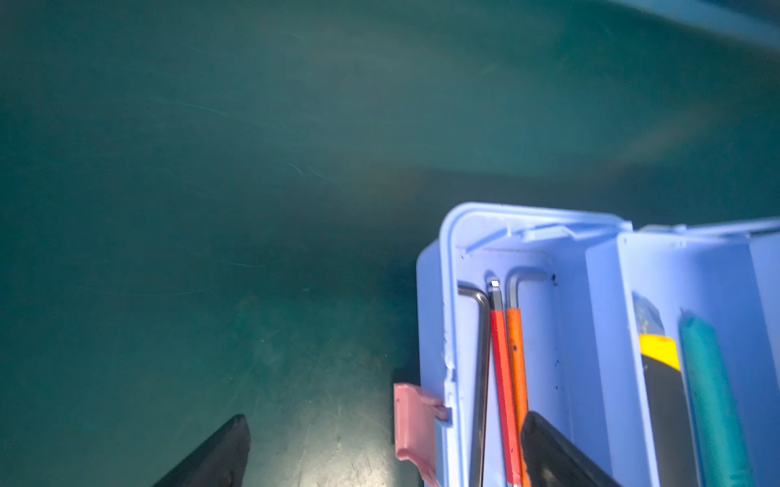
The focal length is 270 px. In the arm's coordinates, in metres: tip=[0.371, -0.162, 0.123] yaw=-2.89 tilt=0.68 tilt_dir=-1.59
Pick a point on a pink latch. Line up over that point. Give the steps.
Pink latch: pixel (421, 408)
Going straight down, the gripper lands at: (349, 362)
Error right in the picture ≈ 0.045 m
Error up in the picture ≈ -0.025 m
Picture right, in the arm's axes = (cos(yaw), sin(yaw)) = (cos(-2.89), sin(-2.89)) = (-0.969, -0.249)
Picture up, in the arm's axes = (-sin(yaw), cos(yaw)) = (0.249, -0.969)
Move = error right × picture right + error up × picture up = 0.045 × (-0.969, -0.249) + (-0.025) × (0.249, -0.969) = (-0.050, 0.013) m
Target = tip + move = (0.371, -0.162) + (-0.050, 0.013) = (0.321, -0.149) m
Length of the move = √((-0.050)² + 0.013²) = 0.052 m
Lined up before the move (within 0.02 m)? 0.052 ≥ 0.02, so no
